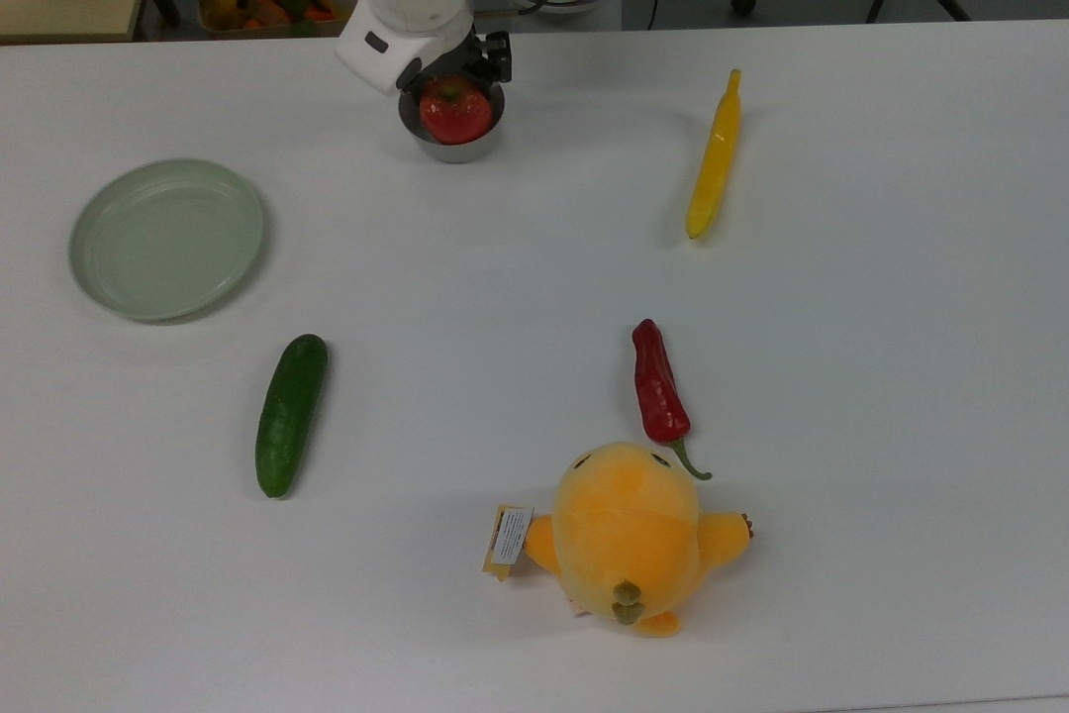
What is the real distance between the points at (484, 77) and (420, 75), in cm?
6.8
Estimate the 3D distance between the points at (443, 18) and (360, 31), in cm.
7.6
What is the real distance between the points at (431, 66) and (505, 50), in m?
0.084
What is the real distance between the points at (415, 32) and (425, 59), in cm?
3.2
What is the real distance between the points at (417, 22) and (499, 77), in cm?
19.0
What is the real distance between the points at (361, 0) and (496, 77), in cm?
19.8
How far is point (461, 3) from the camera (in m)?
0.749
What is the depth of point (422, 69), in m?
0.840
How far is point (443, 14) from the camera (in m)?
0.740
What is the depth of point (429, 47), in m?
0.765
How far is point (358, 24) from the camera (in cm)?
75.9
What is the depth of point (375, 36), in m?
0.758
